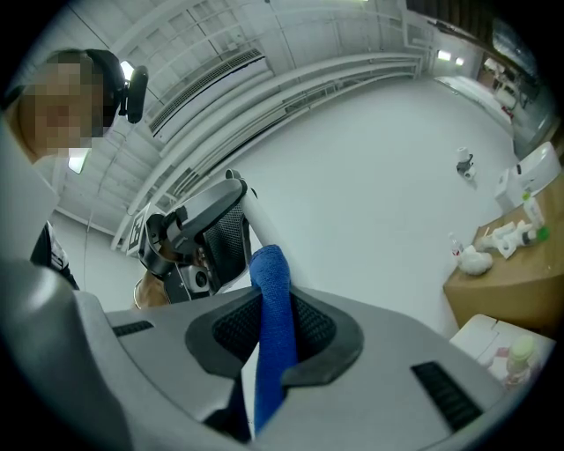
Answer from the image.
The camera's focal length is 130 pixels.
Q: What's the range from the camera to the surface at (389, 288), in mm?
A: It's 545 millimetres away.
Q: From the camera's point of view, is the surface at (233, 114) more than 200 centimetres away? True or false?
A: false
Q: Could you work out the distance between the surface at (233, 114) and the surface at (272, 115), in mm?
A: Estimated: 438 millimetres.
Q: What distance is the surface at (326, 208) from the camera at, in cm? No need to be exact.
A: That's 85 centimetres.
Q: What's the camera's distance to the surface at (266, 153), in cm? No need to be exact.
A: 127 centimetres.
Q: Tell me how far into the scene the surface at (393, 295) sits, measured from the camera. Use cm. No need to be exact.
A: Close to 52 centimetres.
